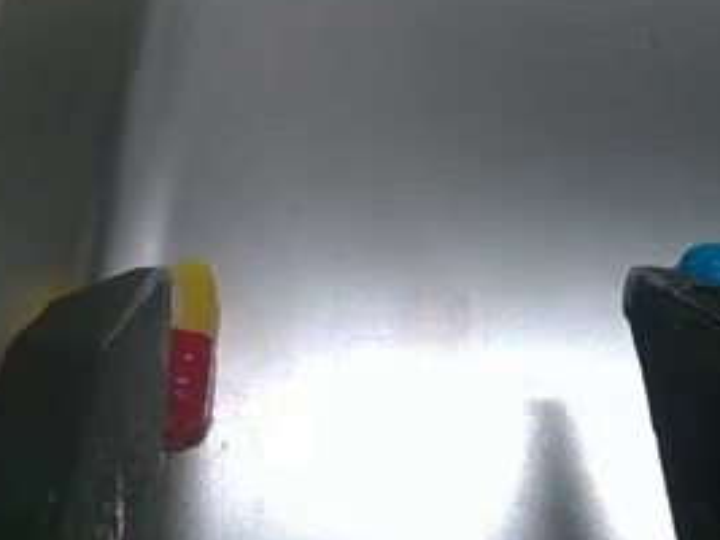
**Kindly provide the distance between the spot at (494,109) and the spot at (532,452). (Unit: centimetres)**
4.5 cm

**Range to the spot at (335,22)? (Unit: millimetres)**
144 mm

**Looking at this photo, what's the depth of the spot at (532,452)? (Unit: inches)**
4.8 in

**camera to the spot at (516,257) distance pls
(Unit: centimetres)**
13.1 cm

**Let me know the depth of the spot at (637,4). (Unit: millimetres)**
147 mm

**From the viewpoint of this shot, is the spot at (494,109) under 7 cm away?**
nope

